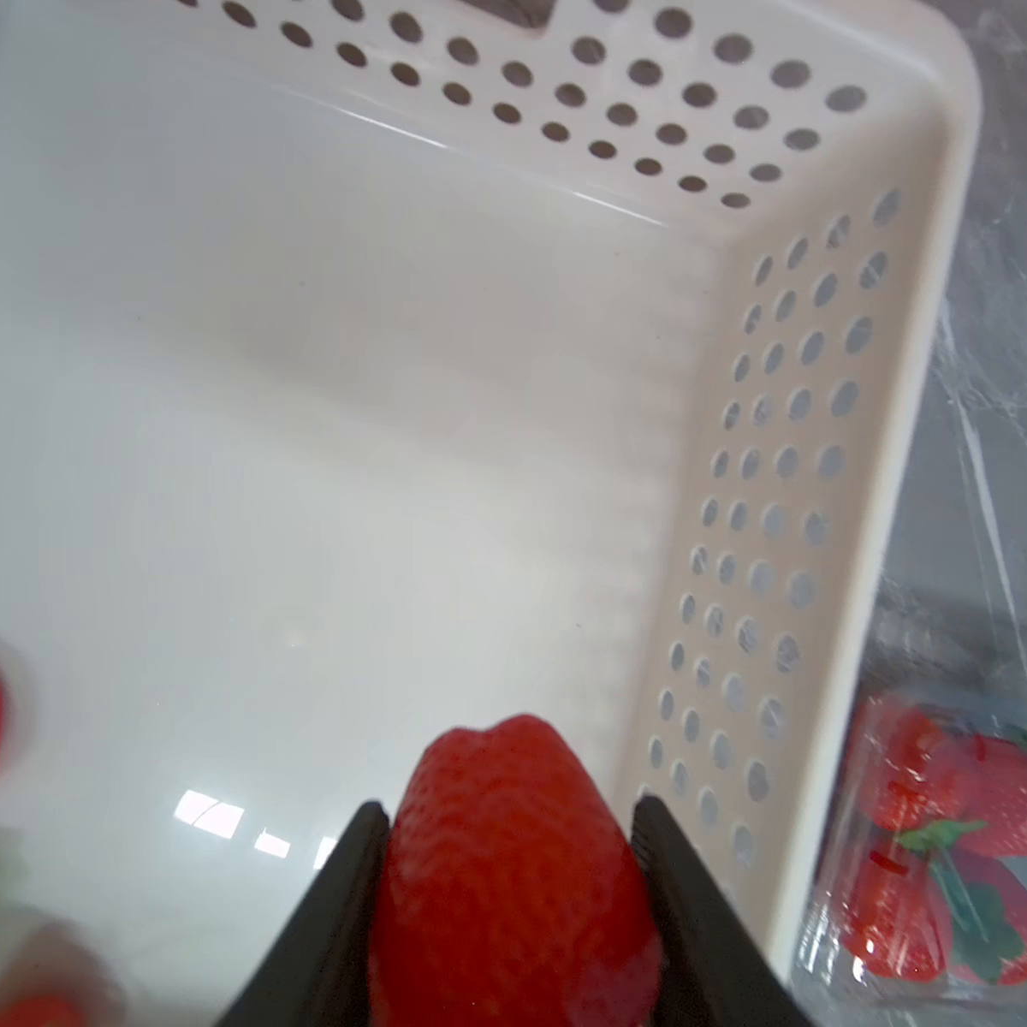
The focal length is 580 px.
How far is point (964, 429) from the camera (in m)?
0.22
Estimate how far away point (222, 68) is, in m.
0.17
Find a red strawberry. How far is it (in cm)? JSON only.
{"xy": [509, 891], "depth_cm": 6.4}
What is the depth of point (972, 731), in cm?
19.9
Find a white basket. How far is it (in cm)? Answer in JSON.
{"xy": [820, 358], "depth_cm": 14.2}
